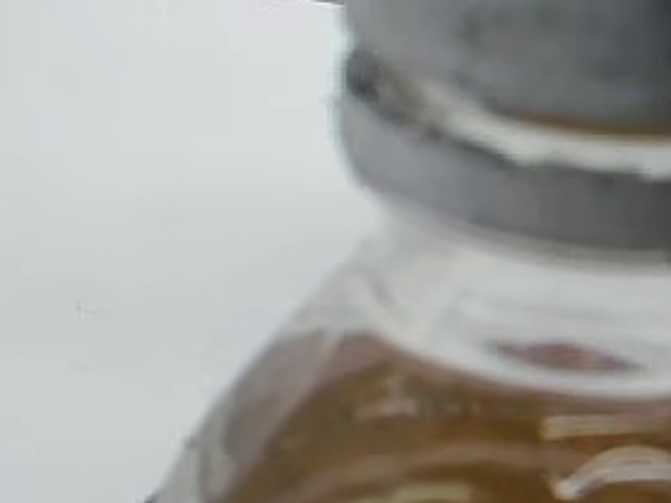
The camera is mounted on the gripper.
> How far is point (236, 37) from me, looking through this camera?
64.5 centimeters
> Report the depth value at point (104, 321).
41.3 centimeters
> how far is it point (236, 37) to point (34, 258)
23.4 centimeters
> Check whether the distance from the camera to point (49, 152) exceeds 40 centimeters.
yes
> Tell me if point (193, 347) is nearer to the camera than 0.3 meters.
no
